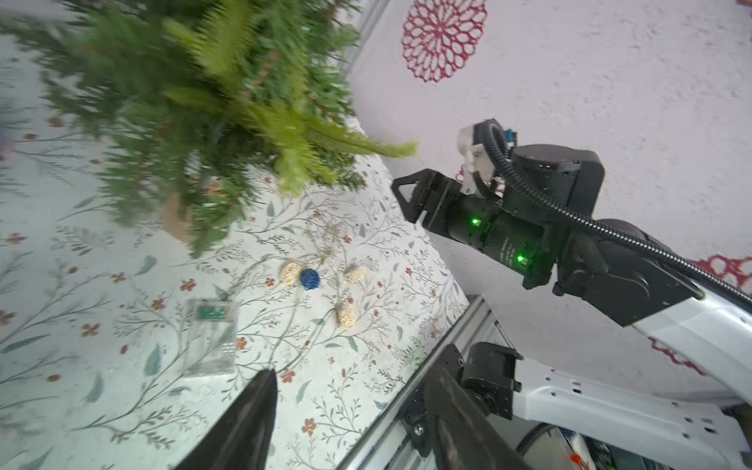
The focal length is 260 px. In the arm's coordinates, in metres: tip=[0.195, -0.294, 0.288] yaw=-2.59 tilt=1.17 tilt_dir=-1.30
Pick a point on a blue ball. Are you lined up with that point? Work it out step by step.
Blue ball: pixel (309, 276)
Where the gripper would land if it went straight down: (216, 417)
Gap right in the picture ≈ 0.079 m
Gap up in the picture ≈ 0.171 m
Picture right, in the arm's axes = (cos(yaw), sin(yaw)) = (cos(-2.59), sin(-2.59)) = (-0.852, -0.524)
Picture up, in the arm's axes = (-sin(yaw), cos(yaw)) = (0.524, -0.852)
Move = gap right × picture right + gap up × picture up = 0.079 × (-0.852, -0.524) + 0.171 × (0.524, -0.852) = (0.022, -0.187) m
New position = tip + move = (0.195, -0.294) + (0.022, -0.187) = (0.217, -0.481) m
Length of the move = √(0.022² + (-0.187)²) = 0.188 m
Lined up (within 0.02 m)? 0.188 ≥ 0.02, so no
